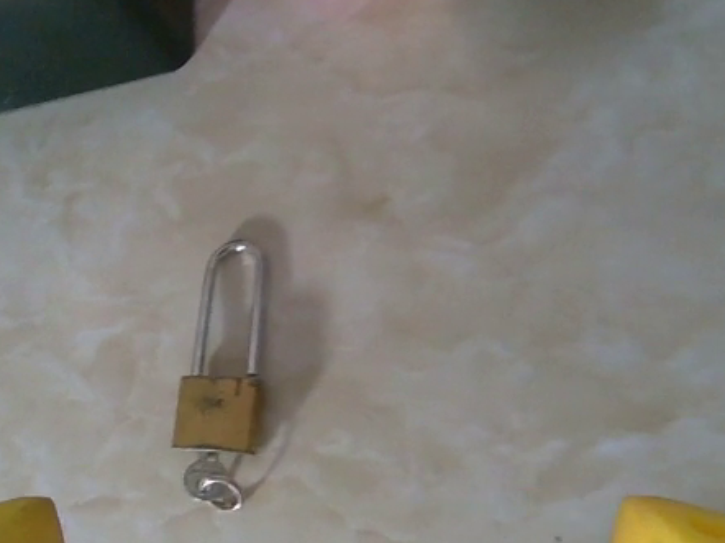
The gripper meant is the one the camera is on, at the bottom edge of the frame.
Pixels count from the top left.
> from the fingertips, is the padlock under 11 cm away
No
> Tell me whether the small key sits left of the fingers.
Yes
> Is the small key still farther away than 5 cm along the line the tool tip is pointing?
Yes
